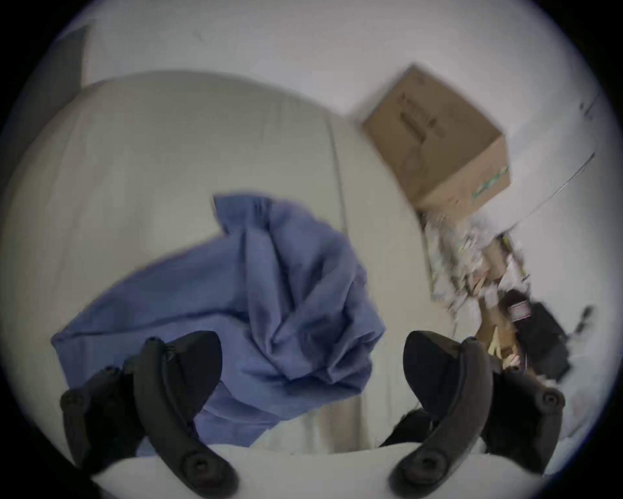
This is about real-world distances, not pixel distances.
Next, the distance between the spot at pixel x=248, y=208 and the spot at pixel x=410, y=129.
801 mm
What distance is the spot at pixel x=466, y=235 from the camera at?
753 mm
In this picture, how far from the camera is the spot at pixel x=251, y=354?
172 mm
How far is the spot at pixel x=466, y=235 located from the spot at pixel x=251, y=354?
1072 mm
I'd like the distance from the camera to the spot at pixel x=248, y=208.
261 mm
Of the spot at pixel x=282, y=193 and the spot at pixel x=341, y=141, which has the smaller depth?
the spot at pixel x=282, y=193
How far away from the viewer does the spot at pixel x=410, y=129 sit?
632 mm
